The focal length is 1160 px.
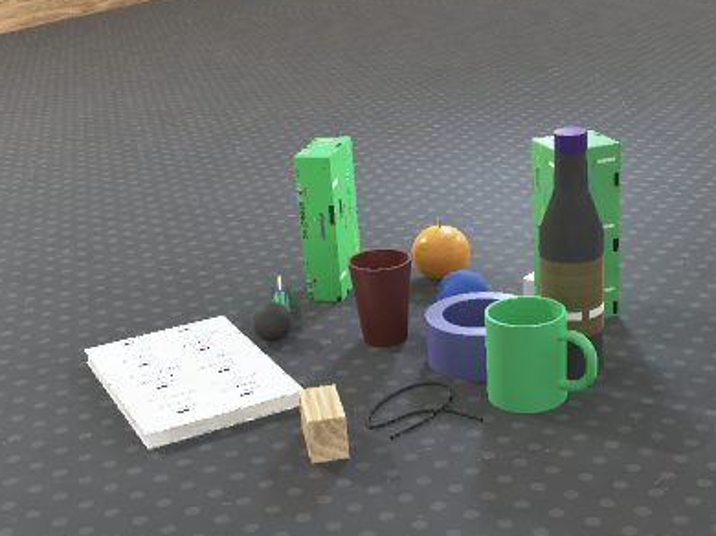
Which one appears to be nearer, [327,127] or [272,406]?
[272,406]

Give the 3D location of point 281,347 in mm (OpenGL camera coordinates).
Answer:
(-80, -84, -1222)

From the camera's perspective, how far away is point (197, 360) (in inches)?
46.13

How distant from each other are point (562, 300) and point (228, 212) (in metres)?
0.73

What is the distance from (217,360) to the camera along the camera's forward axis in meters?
1.17

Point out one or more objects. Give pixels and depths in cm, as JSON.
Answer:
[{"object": "book", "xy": [191, 380], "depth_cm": 112.7}, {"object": "block", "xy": [324, 424], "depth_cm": 97.5}, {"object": "mug", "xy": [531, 355], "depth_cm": 102.0}]

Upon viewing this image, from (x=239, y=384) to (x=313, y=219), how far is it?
0.26 meters

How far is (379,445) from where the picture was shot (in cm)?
100.7

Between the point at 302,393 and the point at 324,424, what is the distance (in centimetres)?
5.7

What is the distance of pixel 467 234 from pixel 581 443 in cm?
57.8

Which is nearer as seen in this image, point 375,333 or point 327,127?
point 375,333

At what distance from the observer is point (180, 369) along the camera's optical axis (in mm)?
1154

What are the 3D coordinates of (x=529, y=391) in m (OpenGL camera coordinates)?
(0.154, -0.111, -1.033)

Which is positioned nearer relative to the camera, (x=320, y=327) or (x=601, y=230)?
(x=601, y=230)

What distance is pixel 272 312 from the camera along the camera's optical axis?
1217 millimetres

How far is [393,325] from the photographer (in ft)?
3.92

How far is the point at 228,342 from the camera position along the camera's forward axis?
120.9cm

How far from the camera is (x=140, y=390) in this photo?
3.666 ft
